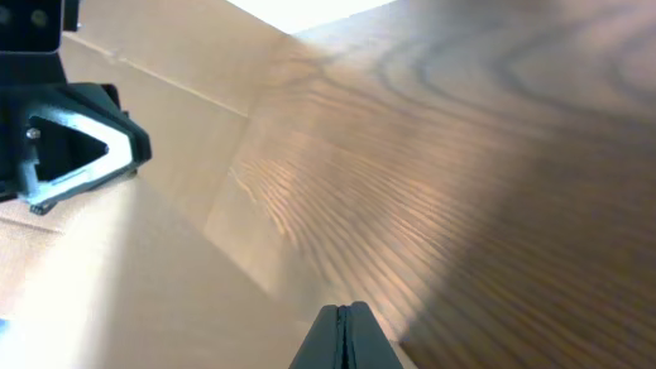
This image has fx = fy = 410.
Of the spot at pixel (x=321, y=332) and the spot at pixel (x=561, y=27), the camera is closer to the spot at pixel (x=321, y=332).
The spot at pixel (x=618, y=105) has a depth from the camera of 228 mm.
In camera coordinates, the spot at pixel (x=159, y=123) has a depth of 941 mm.
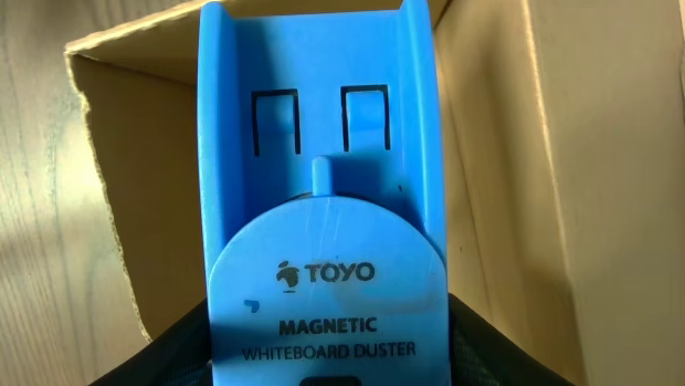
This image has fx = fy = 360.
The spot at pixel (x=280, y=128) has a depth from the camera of 89 mm.
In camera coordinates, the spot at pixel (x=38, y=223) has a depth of 237 mm.
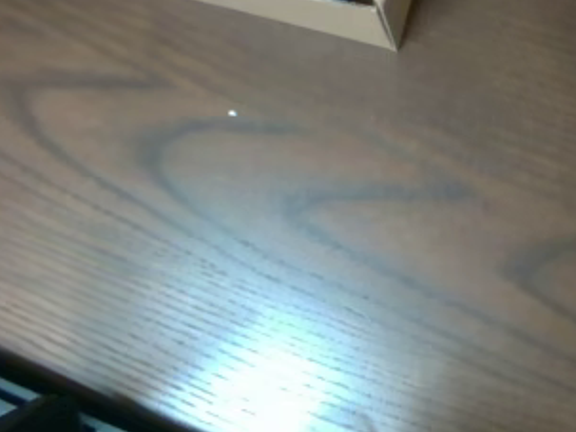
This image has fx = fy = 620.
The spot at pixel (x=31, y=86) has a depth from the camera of 411 mm.
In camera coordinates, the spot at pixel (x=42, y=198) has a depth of 415 mm.
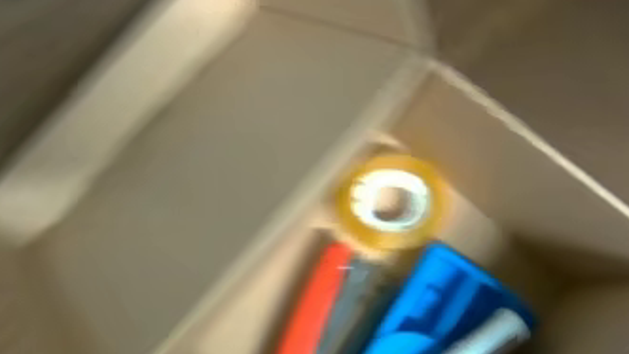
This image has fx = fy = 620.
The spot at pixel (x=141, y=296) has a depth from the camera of 260 mm.
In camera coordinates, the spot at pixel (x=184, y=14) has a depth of 339 mm.
